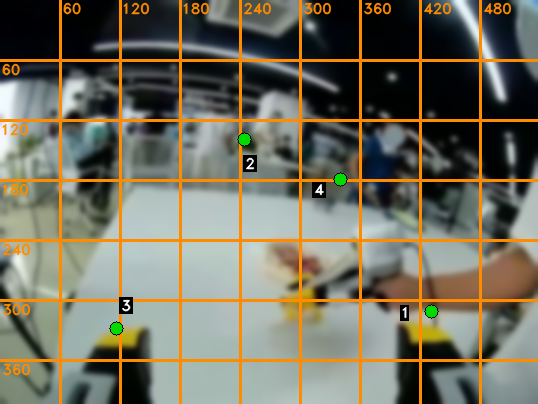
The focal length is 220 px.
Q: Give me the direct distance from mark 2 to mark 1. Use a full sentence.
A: Mark 1 lies at a distance from mark 2 of about 324.9 cm.
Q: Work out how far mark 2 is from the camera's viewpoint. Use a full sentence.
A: The range from the camera to mark 2 is 330.3 cm.
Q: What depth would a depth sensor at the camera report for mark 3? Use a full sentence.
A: The depth of mark 3 is 24.9 cm.
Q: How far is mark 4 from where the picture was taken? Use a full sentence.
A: From the look of it, mark 4 is 500.6 cm from the camera.
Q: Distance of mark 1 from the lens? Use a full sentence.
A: The camera sees mark 1 at a depth of 43.3 cm.
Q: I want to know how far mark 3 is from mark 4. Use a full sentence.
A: Between mark 3 and mark 4, the distance is 519.6 cm.
